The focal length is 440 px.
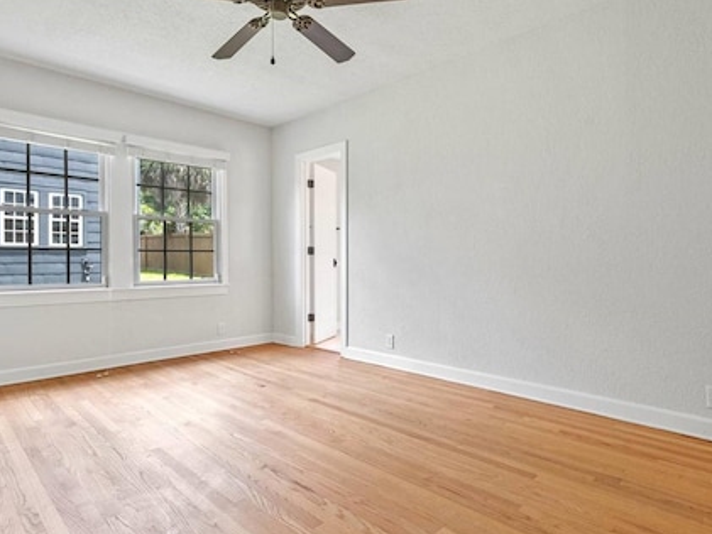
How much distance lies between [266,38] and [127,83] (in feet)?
5.54

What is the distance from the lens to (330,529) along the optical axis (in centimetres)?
168

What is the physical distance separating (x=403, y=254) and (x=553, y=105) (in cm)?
168

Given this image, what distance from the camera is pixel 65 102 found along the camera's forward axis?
383cm

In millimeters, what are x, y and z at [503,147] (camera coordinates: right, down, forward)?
(1114, -914, 3435)

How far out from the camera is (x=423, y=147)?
393 centimetres

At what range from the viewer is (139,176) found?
4390 millimetres

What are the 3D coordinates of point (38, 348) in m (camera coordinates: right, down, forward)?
(-2.74, 0.70, 3.71)

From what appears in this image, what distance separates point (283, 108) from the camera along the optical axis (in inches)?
188

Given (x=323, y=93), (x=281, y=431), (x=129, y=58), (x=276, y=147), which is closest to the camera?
(x=281, y=431)

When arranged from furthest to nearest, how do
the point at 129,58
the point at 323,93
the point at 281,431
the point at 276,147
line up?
the point at 276,147 > the point at 323,93 > the point at 129,58 > the point at 281,431

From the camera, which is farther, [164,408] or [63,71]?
[63,71]

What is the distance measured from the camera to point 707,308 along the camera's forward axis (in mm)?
2604

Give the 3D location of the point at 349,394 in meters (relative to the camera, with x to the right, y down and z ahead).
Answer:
(-0.06, 0.97, 3.38)

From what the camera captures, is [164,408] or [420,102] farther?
[420,102]

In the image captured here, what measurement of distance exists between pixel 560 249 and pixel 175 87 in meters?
3.66

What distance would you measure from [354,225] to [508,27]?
84.1 inches

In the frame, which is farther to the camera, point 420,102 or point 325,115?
point 325,115

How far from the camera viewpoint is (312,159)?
504cm

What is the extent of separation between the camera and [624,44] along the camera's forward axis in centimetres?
285

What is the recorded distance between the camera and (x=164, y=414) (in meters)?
2.89

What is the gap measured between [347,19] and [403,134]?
1272mm

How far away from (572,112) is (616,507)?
242 centimetres
